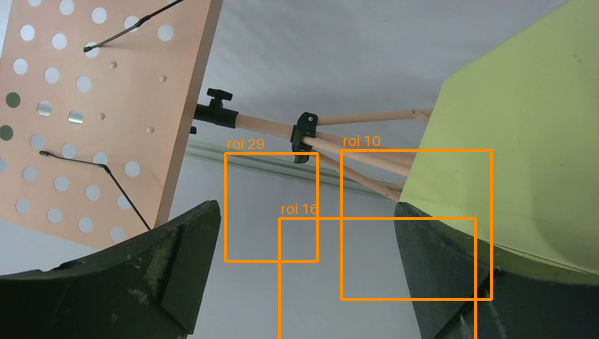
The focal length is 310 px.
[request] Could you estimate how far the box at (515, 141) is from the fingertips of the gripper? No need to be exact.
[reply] 12 centimetres
